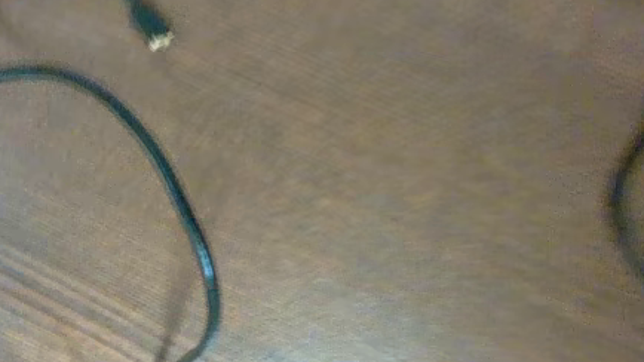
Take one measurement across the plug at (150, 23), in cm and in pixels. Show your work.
Real size ≈ 3.4 cm
Endpoints: (135, 1), (166, 46)
Size in the image = sqrt((166 - 135)^2 + (46 - 1)^2) = 55 px
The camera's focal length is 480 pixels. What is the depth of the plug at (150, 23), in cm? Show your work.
Depth = focal length * real size / size in the image = 480 * 3.4 / 55 = 29.7 cm
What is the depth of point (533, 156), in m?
0.291
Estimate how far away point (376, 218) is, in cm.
29.4
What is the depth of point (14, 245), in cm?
30.1
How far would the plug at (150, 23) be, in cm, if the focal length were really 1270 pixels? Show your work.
Depth = focal length * real size / size in the image = 1270 * 3.4 / 55 = 78.5 cm
